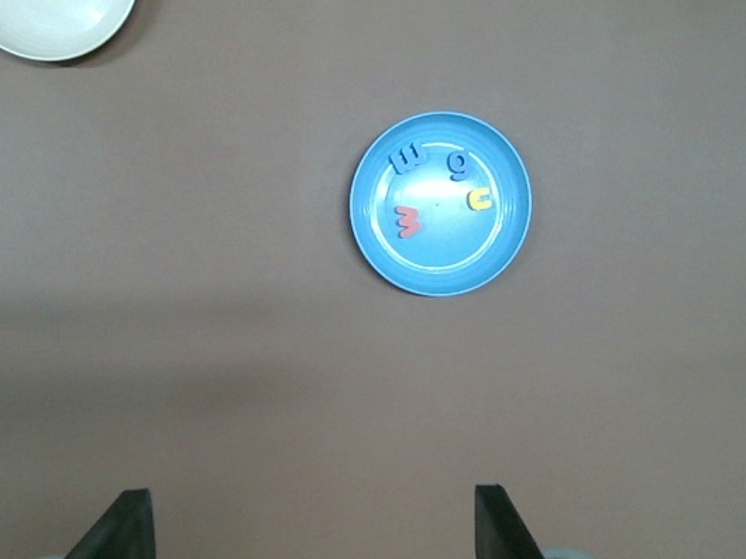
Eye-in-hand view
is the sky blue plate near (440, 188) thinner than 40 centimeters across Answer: Yes
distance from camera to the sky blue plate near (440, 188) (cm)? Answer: About 60.3 centimeters
